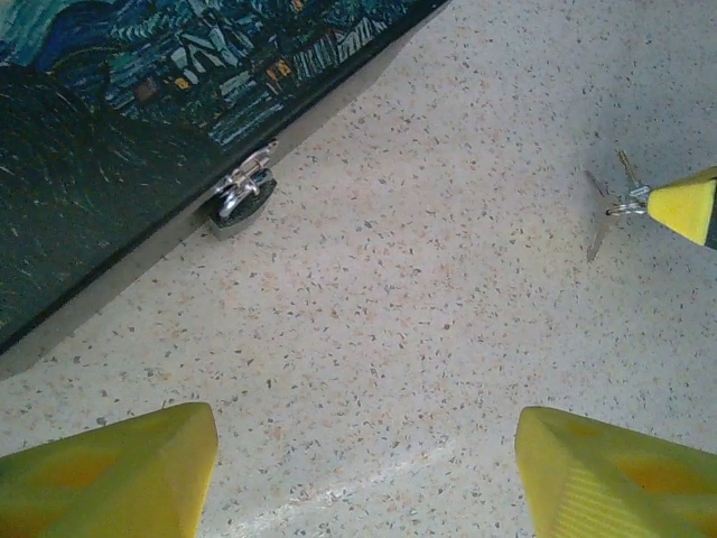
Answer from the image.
What depth would a depth sensor at the camera report for the padlock at pixel <242, 197>?
6.4 in
Let me know the depth of the surface at <390, 438>.
9.2 in
Work out whether the tin at pixel <101, 135> or the surface at <290, 447> is the more distant one.
The surface at <290, 447>
